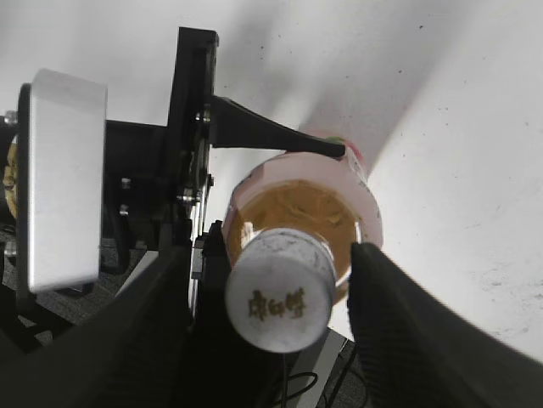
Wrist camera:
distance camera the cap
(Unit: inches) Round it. 4 inches.
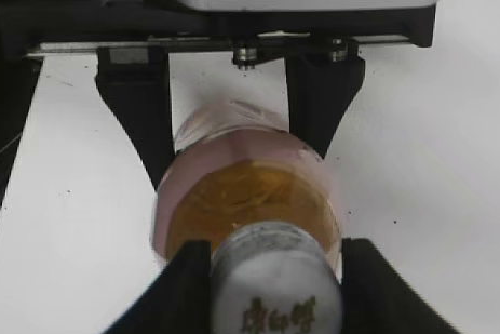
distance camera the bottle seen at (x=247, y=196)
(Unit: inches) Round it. 6 inches.
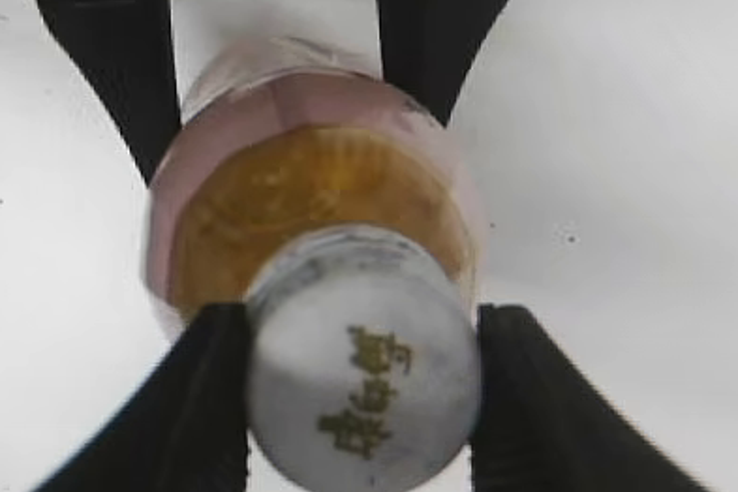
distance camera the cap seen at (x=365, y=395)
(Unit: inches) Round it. 4 inches.
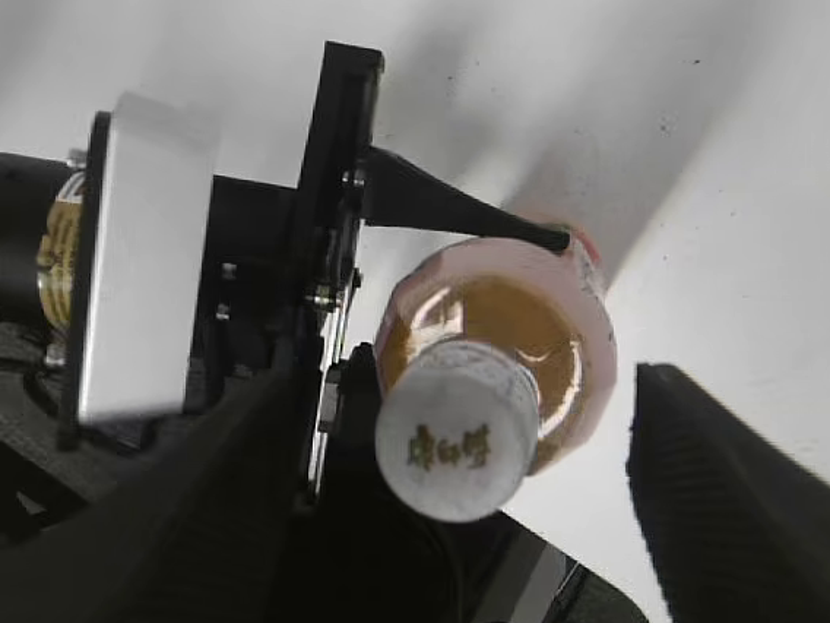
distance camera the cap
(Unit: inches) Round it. 5 inches.
